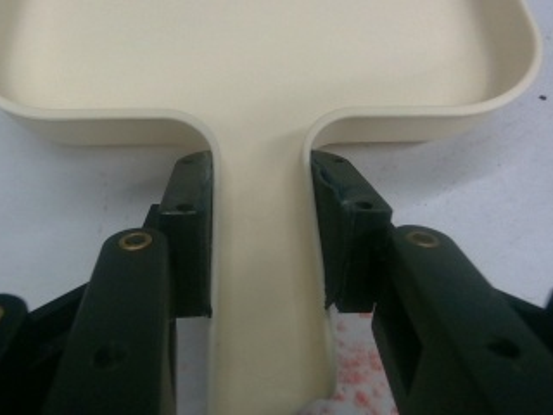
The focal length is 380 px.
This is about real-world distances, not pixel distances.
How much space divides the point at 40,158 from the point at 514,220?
0.162m

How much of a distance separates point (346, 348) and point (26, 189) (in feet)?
0.383

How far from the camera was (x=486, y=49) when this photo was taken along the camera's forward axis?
131 millimetres

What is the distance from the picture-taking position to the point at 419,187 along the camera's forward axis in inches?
5.14

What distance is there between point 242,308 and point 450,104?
91 millimetres

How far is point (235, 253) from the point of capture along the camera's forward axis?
10.4 cm

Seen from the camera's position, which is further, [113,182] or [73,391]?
[113,182]

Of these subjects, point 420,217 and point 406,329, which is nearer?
point 406,329

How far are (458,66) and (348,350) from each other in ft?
0.324

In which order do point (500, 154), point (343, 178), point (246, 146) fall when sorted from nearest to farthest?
point (343, 178), point (246, 146), point (500, 154)

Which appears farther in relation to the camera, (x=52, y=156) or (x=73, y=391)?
(x=52, y=156)

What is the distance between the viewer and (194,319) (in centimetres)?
10.4

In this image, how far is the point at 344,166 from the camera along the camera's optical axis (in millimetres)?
93

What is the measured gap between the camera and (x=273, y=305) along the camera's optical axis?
0.101 meters

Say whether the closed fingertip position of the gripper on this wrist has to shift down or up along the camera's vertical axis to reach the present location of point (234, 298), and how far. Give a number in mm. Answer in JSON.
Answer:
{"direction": "down", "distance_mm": 29}

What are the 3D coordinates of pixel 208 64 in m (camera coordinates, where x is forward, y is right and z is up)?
(0.125, -0.023, 0.048)

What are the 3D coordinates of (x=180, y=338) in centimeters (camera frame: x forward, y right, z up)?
(10.6, -2.8, -3.8)

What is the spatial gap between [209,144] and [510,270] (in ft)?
0.332

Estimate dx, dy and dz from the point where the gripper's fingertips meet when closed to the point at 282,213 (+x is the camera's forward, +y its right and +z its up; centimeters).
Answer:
(0.1, 0.7, -0.6)

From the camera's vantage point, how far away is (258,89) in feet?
0.405

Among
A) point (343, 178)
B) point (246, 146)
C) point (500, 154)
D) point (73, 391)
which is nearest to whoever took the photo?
point (73, 391)

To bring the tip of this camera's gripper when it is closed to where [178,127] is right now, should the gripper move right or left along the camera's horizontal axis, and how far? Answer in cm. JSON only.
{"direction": "left", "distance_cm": 2.1}

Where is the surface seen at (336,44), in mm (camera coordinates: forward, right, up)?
(132, 20, 56)

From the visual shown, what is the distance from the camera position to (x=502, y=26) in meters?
0.126

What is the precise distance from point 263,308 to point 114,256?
49 millimetres

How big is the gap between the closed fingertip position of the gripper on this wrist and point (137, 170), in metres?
0.047

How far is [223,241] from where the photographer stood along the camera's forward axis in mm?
105
